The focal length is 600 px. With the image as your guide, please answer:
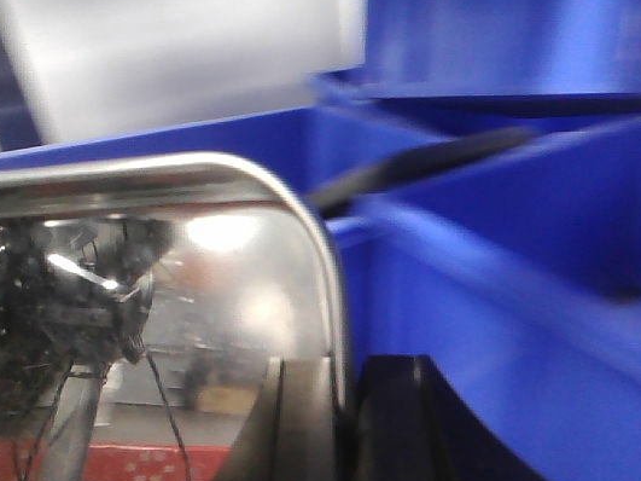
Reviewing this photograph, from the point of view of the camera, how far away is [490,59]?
65.8 centimetres

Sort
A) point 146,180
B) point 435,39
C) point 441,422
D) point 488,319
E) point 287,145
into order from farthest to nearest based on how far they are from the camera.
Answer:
point 287,145 > point 435,39 > point 488,319 > point 146,180 > point 441,422

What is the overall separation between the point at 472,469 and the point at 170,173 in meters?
0.095

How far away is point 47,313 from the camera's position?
6.46 inches

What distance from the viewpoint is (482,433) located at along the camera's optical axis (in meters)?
0.089

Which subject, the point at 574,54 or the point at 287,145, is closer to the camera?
the point at 574,54

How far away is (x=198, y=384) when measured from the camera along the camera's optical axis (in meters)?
0.160

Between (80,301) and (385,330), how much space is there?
300mm

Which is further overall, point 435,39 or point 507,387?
point 435,39

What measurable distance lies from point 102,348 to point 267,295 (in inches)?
2.05

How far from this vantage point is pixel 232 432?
0.160m

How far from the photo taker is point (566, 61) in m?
0.562

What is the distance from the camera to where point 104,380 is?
16.6 centimetres

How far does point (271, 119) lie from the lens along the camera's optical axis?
0.802 metres

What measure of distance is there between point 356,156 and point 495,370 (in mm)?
459

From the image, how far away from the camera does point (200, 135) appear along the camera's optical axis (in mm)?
773

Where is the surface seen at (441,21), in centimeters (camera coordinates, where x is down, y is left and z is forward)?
(-25.8, -14.2, 70.0)

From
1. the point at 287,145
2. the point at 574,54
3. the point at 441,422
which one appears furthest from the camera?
the point at 287,145

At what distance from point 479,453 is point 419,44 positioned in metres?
0.701

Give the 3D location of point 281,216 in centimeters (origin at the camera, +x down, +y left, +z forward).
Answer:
(-0.6, 0.9, 14.5)

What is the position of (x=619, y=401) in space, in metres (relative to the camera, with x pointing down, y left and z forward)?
(0.072, -0.133, 0.264)

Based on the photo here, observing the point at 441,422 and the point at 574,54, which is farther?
the point at 574,54

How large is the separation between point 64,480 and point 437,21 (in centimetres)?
65.9
